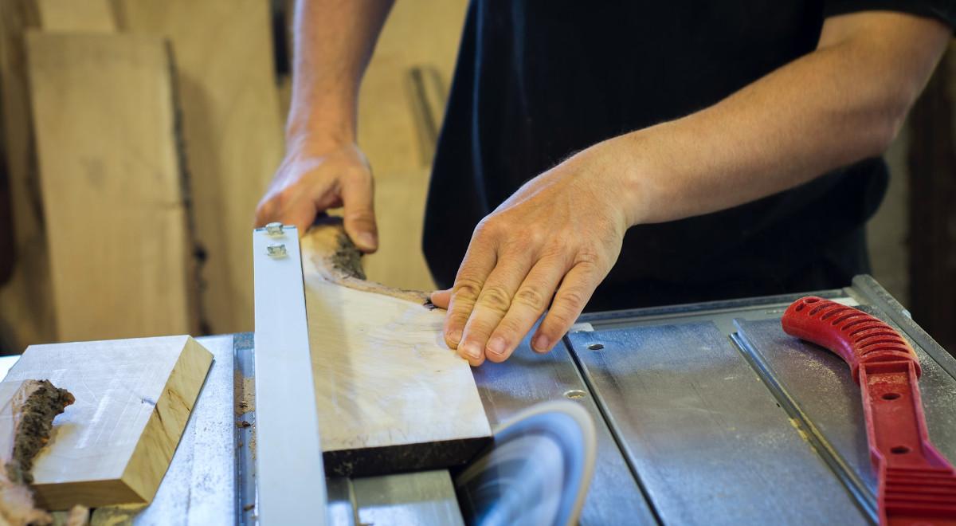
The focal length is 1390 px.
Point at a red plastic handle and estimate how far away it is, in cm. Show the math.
Pixel: (847, 333)
Edge pixels: (787, 310), (918, 360)
Size in pixels = √((918 - 787)² + (360 - 310)²) = 140 px
Real size ≈ 10.5 cm
Distance from the camera = focal length × real size / size in pixels = 1390 × 10.5 / 140 = 104.2 cm
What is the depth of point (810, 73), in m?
1.155
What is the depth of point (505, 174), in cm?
141.0
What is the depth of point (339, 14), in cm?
144.8
